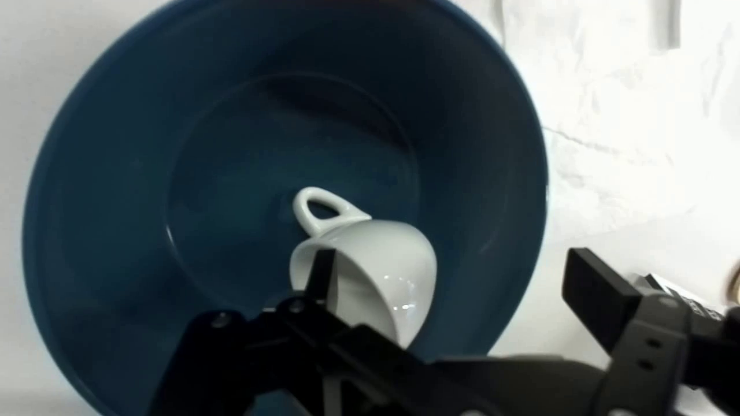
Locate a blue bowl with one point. (x=479, y=151)
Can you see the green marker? no
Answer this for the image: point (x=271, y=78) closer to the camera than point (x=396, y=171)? yes
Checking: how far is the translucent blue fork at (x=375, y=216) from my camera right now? translucent blue fork not visible
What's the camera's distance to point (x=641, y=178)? approx. 289 millimetres
